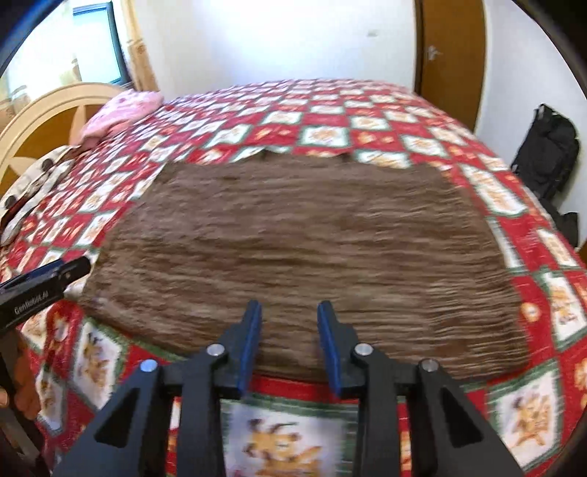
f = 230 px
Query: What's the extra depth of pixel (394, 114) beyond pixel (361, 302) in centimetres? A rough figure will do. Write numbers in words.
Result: Thirty centimetres.
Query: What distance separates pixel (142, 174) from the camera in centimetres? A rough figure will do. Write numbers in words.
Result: Thirty-seven centimetres.
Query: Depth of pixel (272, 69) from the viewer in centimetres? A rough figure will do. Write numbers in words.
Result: One hundred fifty-seven centimetres.
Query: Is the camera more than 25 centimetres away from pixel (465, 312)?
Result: No.
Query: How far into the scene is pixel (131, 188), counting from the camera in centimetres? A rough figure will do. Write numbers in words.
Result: Thirty-four centimetres.
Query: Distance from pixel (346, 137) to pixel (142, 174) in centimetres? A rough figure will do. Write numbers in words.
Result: Forty centimetres.
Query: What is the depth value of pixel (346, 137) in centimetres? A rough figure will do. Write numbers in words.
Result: Thirty-five centimetres.
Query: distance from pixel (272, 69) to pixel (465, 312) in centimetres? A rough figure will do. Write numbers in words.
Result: Two hundred twenty-five centimetres.
